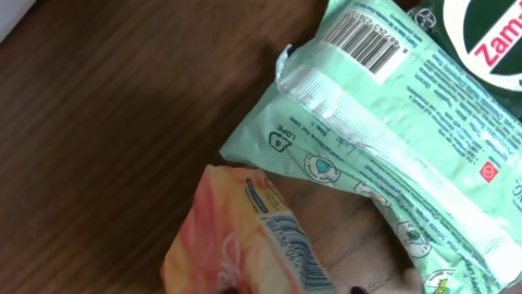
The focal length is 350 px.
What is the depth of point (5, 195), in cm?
14.8
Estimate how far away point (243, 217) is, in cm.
9.4
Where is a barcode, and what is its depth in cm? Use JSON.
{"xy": [356, 35], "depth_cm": 11.2}
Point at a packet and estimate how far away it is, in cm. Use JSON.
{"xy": [375, 122], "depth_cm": 10.8}
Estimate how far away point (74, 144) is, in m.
0.15
